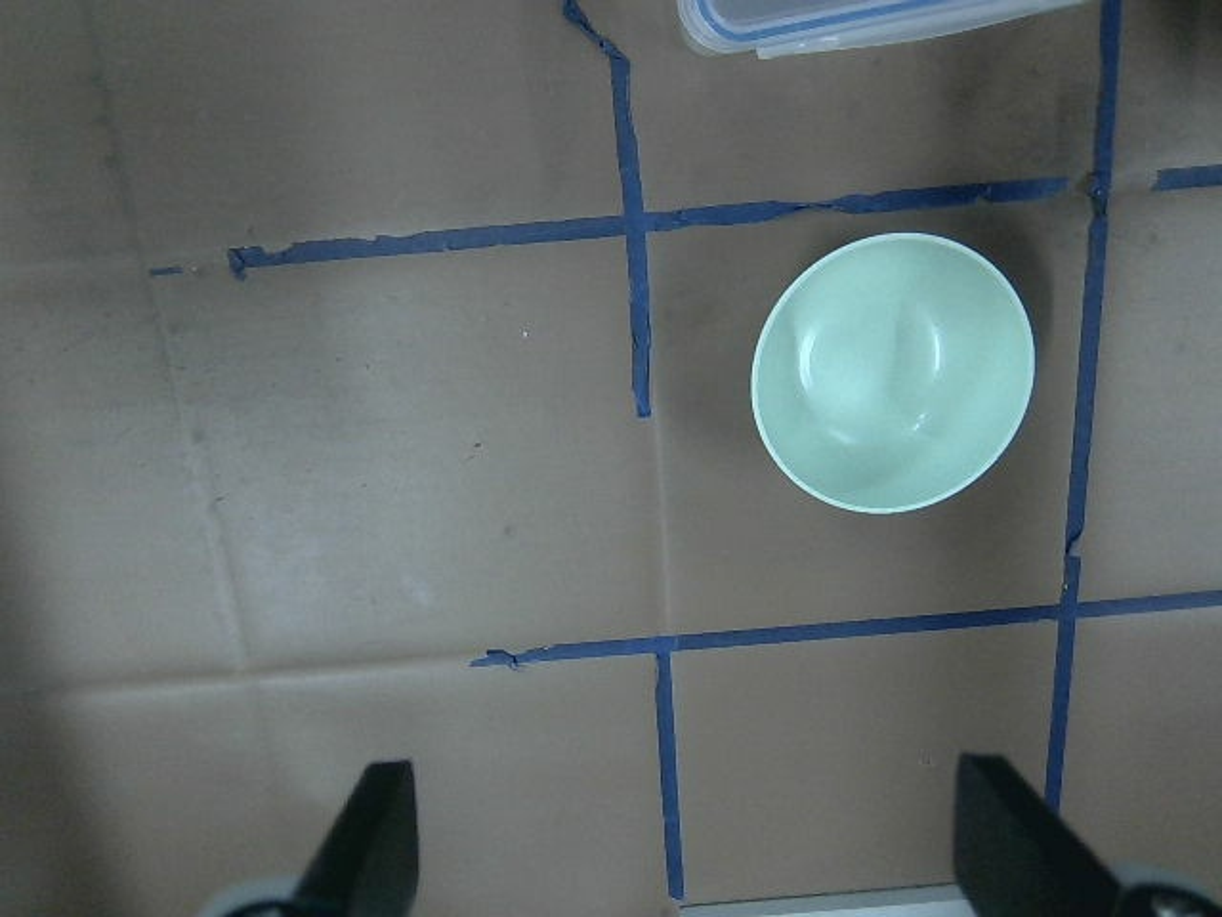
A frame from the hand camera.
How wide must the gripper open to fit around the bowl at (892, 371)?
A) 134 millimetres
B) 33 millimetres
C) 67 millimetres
A
